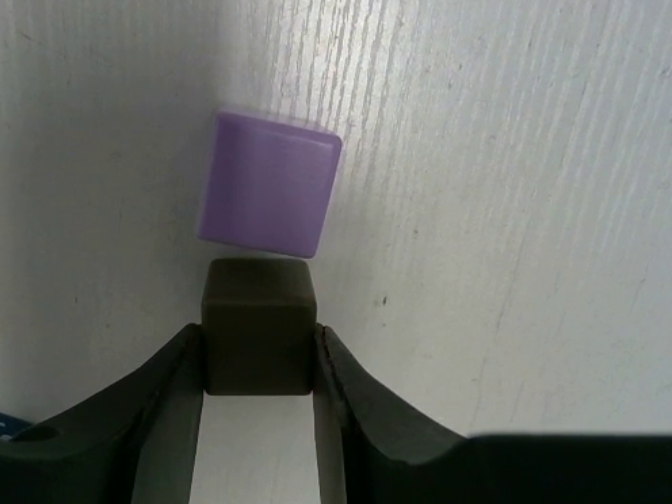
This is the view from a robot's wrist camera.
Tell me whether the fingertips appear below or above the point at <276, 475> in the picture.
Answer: above
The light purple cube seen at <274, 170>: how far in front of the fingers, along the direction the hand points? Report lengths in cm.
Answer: 1.3
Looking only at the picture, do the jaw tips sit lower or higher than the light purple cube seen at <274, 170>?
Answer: lower
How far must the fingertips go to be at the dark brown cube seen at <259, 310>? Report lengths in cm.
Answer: 1.9
